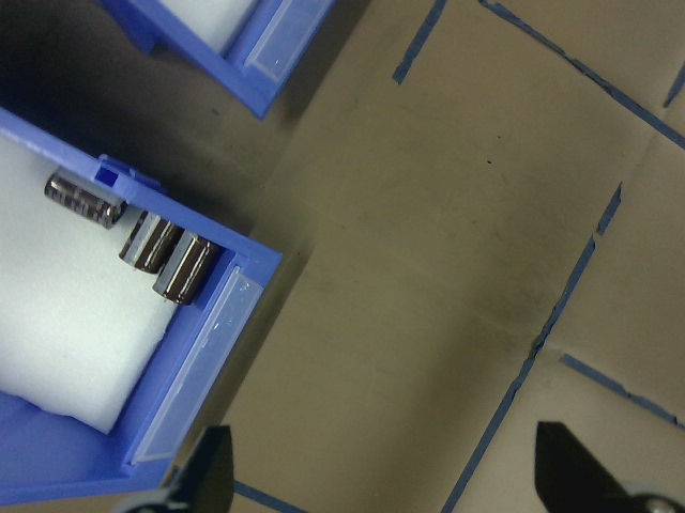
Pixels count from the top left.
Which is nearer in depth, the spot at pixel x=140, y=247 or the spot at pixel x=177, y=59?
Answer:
the spot at pixel x=140, y=247
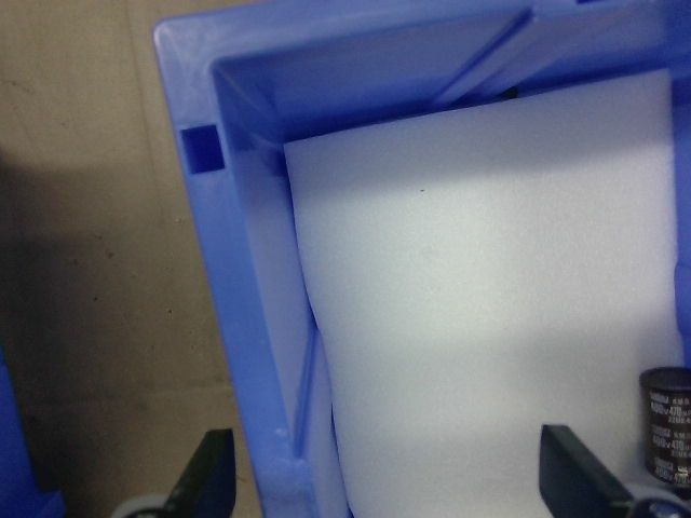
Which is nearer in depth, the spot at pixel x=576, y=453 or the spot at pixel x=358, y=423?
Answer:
the spot at pixel x=576, y=453
